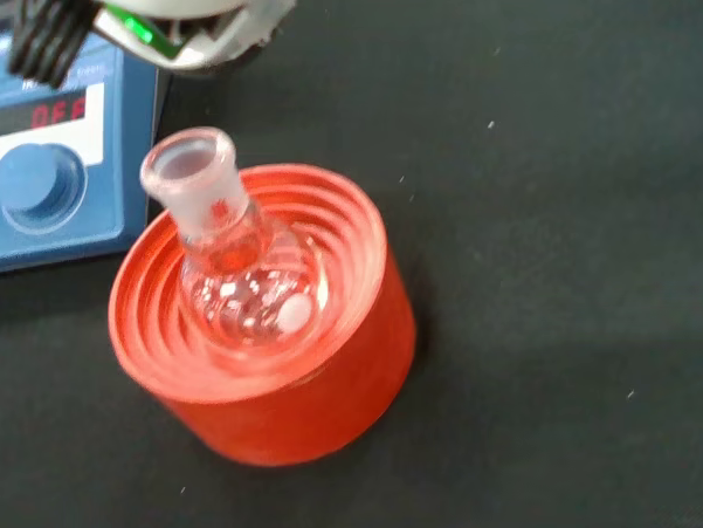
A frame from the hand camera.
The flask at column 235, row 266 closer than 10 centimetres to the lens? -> No
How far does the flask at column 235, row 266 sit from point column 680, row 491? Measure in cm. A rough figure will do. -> Straight line: 14 centimetres.
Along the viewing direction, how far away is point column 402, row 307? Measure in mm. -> 239 millimetres.
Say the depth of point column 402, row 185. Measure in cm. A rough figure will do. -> It's about 30 centimetres away.
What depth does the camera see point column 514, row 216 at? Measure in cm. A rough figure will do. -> It's roughly 28 centimetres from the lens.
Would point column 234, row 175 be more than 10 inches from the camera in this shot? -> No
